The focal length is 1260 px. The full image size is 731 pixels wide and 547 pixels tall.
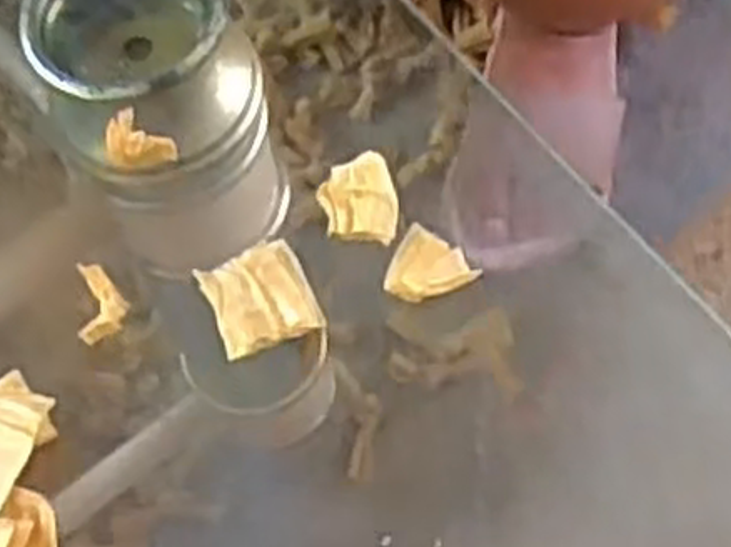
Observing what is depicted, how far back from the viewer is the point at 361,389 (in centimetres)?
82.8

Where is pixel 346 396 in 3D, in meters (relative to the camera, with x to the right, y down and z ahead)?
(-0.013, 0.081, 0.825)

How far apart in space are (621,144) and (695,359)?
564 mm

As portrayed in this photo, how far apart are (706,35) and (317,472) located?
0.421 m

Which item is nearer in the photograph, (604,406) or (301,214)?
(604,406)

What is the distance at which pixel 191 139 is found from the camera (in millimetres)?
453

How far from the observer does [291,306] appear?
365mm

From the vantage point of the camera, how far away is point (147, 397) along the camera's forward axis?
80.4 centimetres

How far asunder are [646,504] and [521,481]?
32 mm

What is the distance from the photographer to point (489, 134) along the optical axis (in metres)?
0.881

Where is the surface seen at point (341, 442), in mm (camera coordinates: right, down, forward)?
(-16, 110, 813)

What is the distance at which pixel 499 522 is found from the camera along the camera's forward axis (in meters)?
0.331

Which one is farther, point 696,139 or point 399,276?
point 696,139

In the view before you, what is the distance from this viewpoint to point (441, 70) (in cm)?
92.1

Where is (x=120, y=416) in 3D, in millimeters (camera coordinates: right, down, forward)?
(-156, 91, 792)

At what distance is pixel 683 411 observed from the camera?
34.1cm

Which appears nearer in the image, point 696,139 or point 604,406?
point 604,406

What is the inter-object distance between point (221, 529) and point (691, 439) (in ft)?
1.713

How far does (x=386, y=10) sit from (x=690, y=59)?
22.0 centimetres

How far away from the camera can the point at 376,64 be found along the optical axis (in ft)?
3.051

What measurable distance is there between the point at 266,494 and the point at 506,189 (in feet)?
0.851
